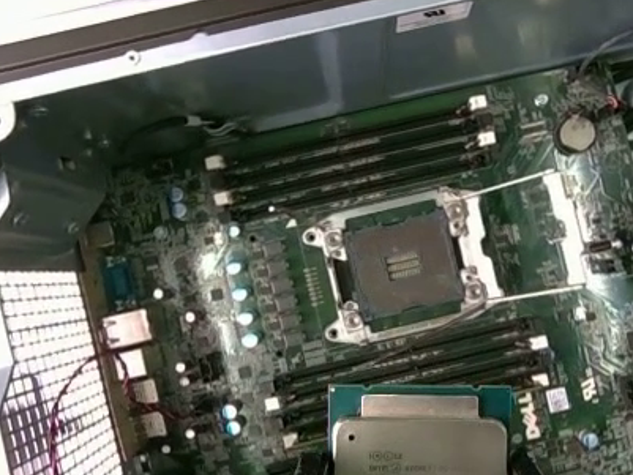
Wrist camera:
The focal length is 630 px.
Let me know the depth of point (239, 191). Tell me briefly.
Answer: About 354 millimetres from the camera.
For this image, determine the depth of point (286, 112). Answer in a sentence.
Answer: Its depth is about 339 millimetres.
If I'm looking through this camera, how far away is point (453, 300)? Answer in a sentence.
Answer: It's about 345 millimetres away.
